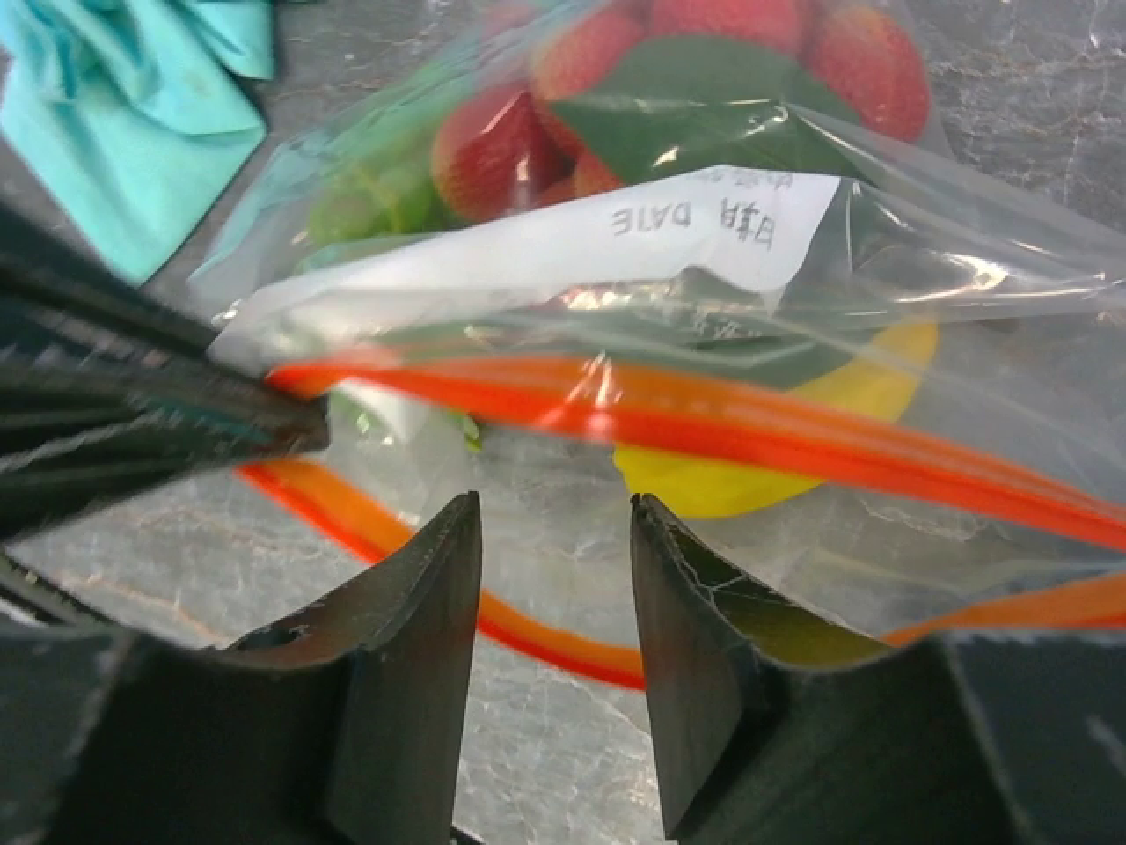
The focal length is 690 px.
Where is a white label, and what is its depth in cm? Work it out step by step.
Position in the image: (741, 224)
Opposite edges: (260, 290), (816, 229)
Size in the image = √((816 − 260)² + (290 − 229)²) = 559 px
Actual size ≈ 10.2 cm
Depth = focal length × actual size ÷ size in the image = 690 × 10.2 ÷ 559 = 12.6 cm
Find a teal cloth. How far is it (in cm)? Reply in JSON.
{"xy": [127, 113], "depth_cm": 27.5}
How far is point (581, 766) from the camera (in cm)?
24.9
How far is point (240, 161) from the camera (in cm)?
27.2
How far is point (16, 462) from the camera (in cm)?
11.8
